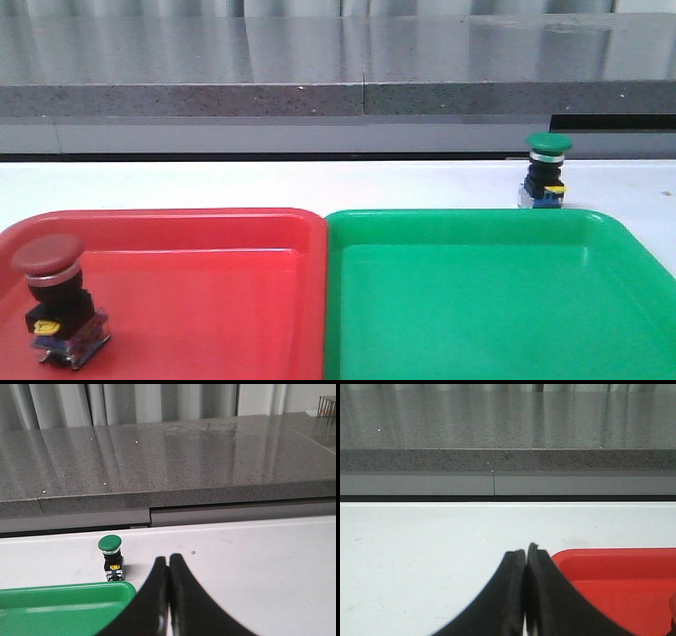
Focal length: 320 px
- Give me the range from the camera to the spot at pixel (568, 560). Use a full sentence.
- From where the picture was taken, the spot at pixel (568, 560) is about 37.2 centimeters away.
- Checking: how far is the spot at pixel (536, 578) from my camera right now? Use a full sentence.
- Along the camera's viewing axis, the spot at pixel (536, 578) is 9.7 centimeters out.
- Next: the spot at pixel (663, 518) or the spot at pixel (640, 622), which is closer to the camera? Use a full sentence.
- Between the spot at pixel (663, 518) and the spot at pixel (640, 622), the lens is nearest to the spot at pixel (640, 622).
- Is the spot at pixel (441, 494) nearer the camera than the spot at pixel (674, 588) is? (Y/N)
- N
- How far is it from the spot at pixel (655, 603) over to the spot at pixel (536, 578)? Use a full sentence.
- In the real scene, the spot at pixel (655, 603) and the spot at pixel (536, 578) are separated by 29.8 centimeters, point to point.
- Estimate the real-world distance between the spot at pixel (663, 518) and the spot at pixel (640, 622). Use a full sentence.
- The actual distance between the spot at pixel (663, 518) and the spot at pixel (640, 622) is close to 23.4 centimeters.
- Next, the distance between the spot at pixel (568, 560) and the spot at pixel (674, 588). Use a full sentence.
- The Euclidean distance from the spot at pixel (568, 560) to the spot at pixel (674, 588) measures 12.2 centimeters.
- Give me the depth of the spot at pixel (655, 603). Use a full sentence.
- The depth of the spot at pixel (655, 603) is 34.3 centimeters.
